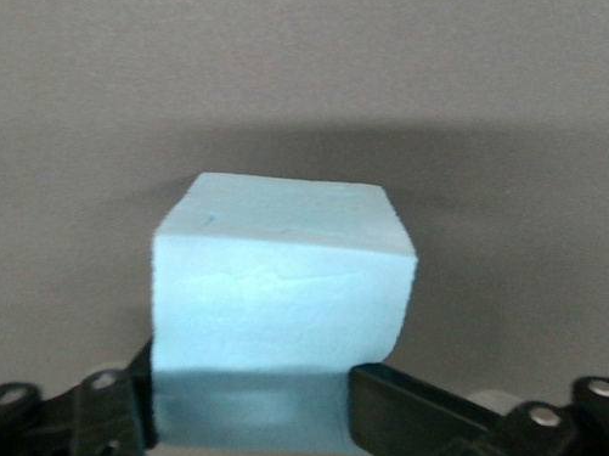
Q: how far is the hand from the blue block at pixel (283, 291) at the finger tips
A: 6.9 cm.
